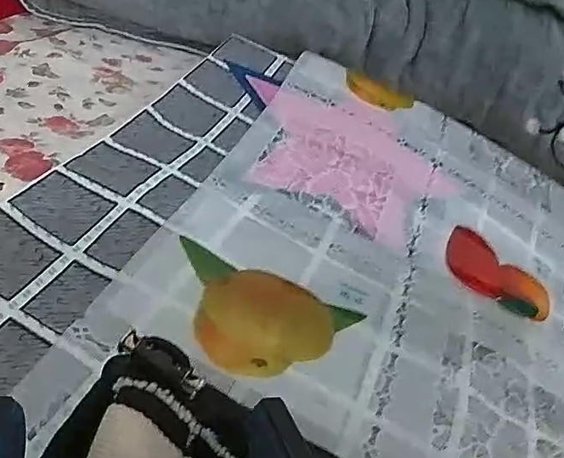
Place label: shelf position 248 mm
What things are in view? There is a translucent sheet with fruit shapes and a pink star, a grey and white grid-patterned cloth, a floral fabric, a grey plush surface and dark gripper parts.
Estimate the distance from the camera to the fruit-print cloth @ (443, 298). (Unit: centimeters) No need to be exact. 26 centimetres
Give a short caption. A gripper reaches over a see-through sheet decorated with colourful fruit and a pink star.
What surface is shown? It is a dark grey surface with a white grid pattern, partly covered by a translucent sheet.
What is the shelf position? 248 mm
